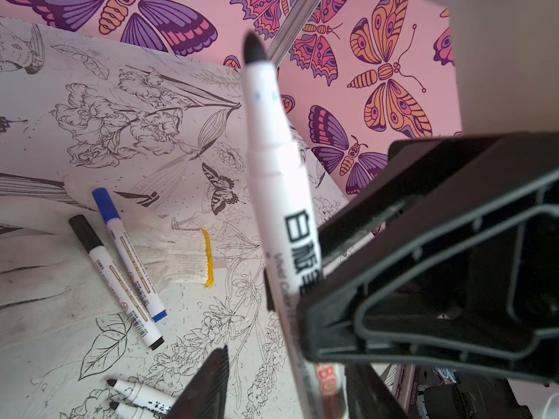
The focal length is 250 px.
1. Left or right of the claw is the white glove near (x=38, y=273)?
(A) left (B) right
A
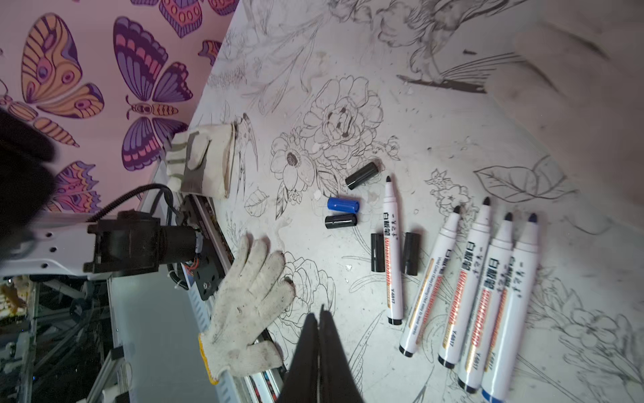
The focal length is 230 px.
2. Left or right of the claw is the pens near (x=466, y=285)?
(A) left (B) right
B
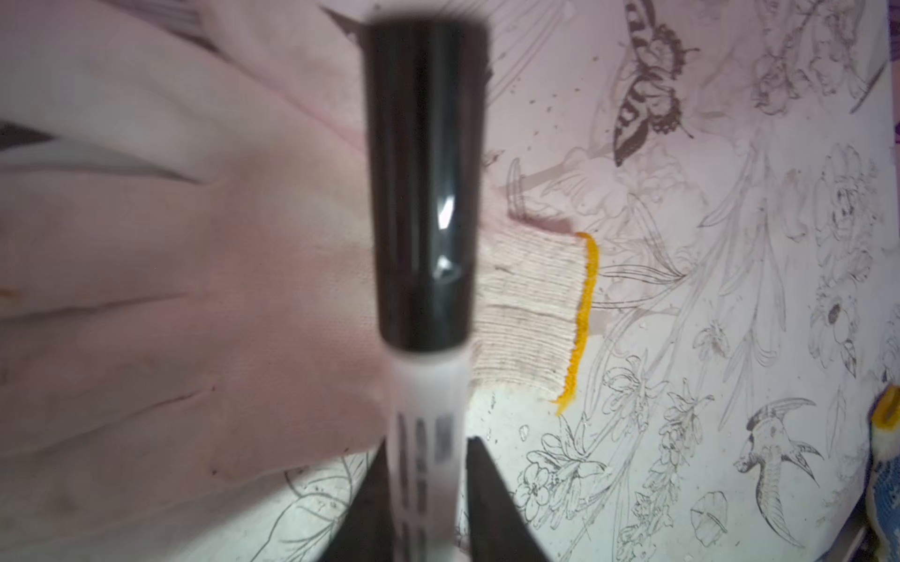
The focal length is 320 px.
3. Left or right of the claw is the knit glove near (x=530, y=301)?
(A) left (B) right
B
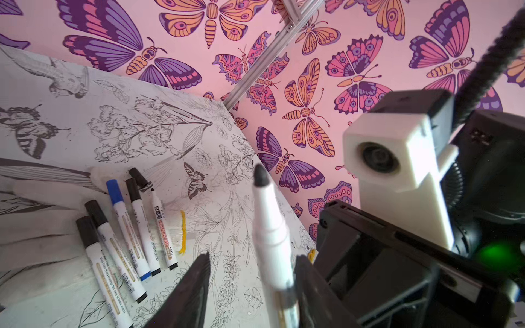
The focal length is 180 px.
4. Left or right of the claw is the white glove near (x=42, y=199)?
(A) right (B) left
B
